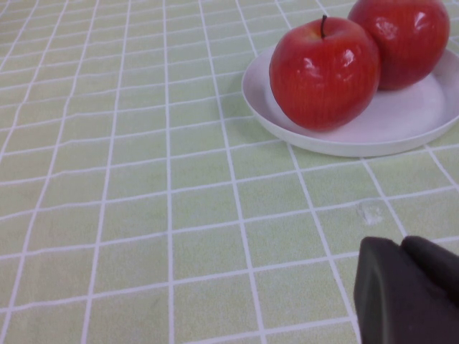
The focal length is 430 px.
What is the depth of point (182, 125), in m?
0.383
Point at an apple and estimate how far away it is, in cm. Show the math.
Location: (325, 62)
Edges: (274, 98), (376, 47)
Apparent size = sqrt((376 - 274)^2 + (98 - 47)^2) = 114 px
Real size: about 8.0 cm
Depth = focal length * real size / apparent size = 430 * 8.0 / 114 = 30.2 cm
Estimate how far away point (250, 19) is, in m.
0.536
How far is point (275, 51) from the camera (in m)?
0.334
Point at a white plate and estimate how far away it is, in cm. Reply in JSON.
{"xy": [400, 121], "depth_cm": 35.0}
